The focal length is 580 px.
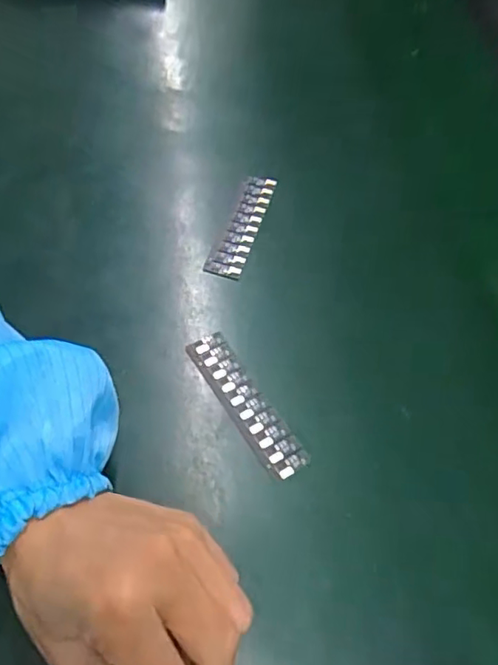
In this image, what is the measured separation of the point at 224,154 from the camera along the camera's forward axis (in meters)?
0.516

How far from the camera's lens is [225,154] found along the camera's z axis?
0.515 m

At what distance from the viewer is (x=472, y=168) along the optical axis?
84.8cm

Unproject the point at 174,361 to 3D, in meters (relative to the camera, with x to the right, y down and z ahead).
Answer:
(-0.046, 0.018, 0.339)

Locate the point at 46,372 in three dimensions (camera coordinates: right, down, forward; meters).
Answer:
(-0.093, 0.019, 0.258)

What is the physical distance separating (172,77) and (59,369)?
1.061 feet

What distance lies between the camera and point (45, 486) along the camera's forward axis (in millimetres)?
243

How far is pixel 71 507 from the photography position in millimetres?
240

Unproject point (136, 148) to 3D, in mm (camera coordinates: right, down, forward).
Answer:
(-100, -159, 510)

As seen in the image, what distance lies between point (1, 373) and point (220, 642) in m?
0.147

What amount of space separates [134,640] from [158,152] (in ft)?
1.349

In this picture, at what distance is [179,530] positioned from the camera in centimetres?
22.9

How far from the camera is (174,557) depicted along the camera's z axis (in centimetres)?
21.6

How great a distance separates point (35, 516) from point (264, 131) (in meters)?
0.387

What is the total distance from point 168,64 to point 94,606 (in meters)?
0.438

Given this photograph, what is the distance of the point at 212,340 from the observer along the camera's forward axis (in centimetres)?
34.6

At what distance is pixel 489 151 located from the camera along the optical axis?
0.858 meters
